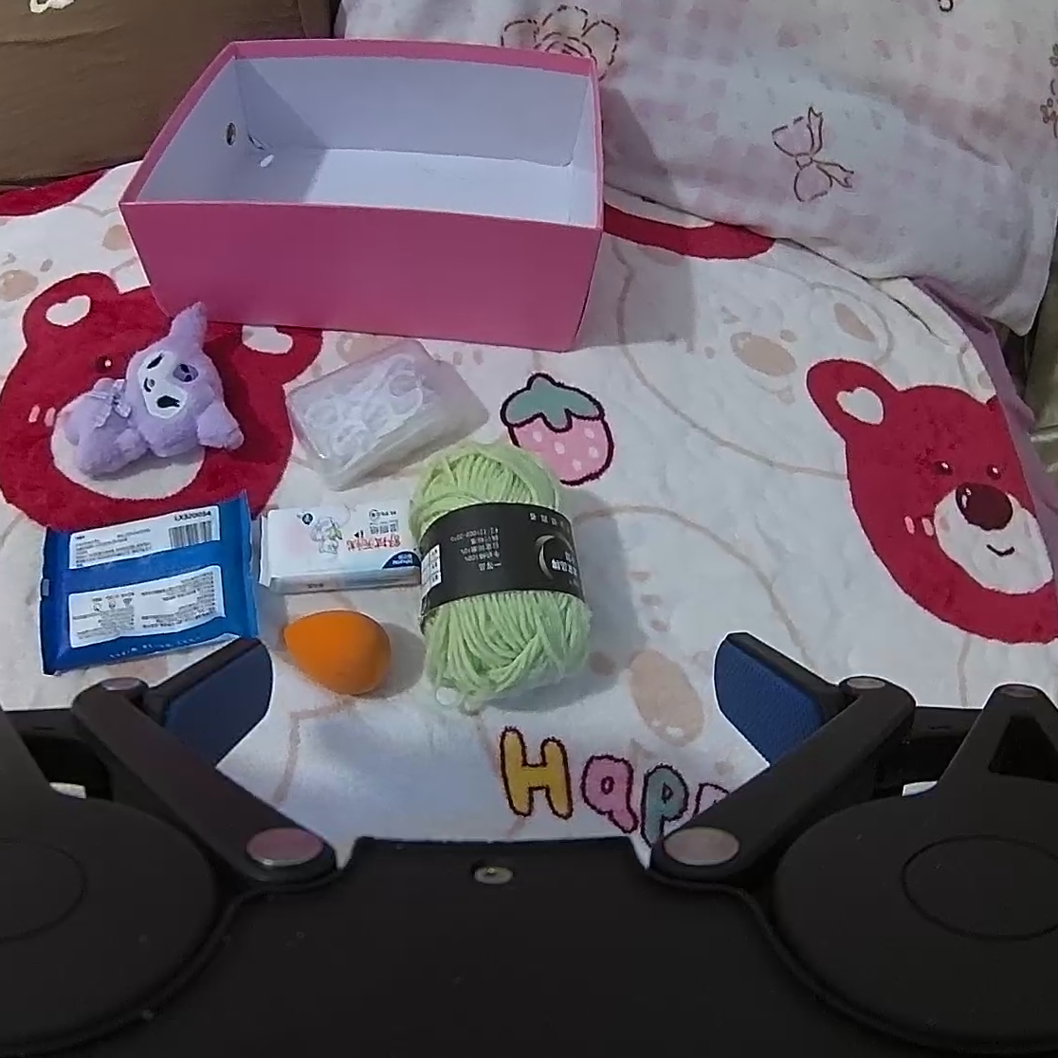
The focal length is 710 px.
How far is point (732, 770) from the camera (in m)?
0.276
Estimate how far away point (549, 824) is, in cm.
26.4
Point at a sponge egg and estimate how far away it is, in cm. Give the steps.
Pixel: (337, 653)
Endpoints: (333, 693), (339, 607)
Apparent size = √((339 − 333)² + (693 − 607)²) = 86 px
Actual size ≈ 3.7 cm
Distance from the camera = focal length × actual size / apparent size = 710 × 3.7 / 86 = 30.5 cm
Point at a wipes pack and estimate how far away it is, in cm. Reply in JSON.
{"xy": [148, 592], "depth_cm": 30.1}
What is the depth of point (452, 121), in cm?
45.2
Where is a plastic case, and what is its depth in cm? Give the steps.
Pixel: (380, 411)
Endpoints: (302, 448), (462, 377)
Apparent size = √((462 − 302)² + (448 − 377)²) = 175 px
Actual size ≈ 9.2 cm
Distance from the camera = focal length × actual size / apparent size = 710 × 9.2 / 175 = 37.3 cm
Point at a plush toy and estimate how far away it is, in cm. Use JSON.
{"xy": [148, 411], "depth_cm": 33.2}
